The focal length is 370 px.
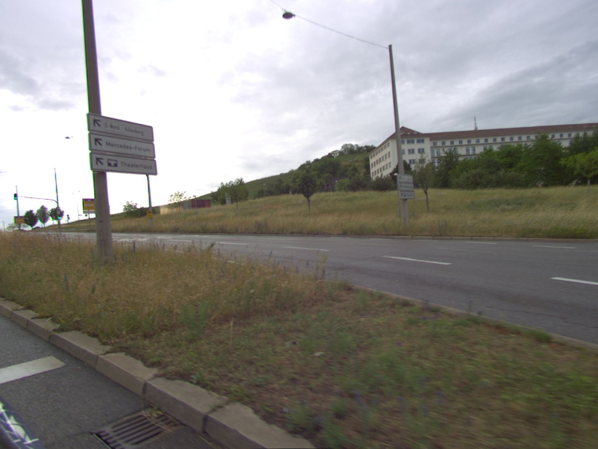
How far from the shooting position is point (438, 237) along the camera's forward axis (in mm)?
19934

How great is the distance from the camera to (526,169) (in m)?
63.8

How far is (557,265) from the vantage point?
9024 mm

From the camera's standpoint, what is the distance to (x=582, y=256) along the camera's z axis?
1047 cm

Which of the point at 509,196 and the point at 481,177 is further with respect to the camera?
the point at 481,177

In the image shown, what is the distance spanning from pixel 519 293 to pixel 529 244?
406 inches

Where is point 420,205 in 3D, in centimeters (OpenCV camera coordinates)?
(1301, -202, 4012)

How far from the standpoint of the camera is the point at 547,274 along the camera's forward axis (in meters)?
7.90

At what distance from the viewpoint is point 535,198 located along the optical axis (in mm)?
33363

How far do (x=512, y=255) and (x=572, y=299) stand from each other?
570cm

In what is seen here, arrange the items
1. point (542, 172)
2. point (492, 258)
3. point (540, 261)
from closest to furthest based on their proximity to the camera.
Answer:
point (540, 261)
point (492, 258)
point (542, 172)

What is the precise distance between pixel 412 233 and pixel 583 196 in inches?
809

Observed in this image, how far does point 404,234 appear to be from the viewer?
21.6m

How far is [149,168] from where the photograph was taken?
11.4 metres

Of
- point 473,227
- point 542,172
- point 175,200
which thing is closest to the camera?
point 473,227

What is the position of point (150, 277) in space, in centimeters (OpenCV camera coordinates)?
(-339, 118, 848)

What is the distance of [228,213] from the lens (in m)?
52.8

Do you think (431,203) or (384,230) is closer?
(384,230)

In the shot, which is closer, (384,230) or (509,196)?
(384,230)

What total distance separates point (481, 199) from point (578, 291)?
3393 centimetres

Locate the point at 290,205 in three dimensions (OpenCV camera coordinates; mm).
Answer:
(-1274, -2606, 53122)

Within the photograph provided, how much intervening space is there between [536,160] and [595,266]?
64.7 metres

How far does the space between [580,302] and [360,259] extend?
6371 mm
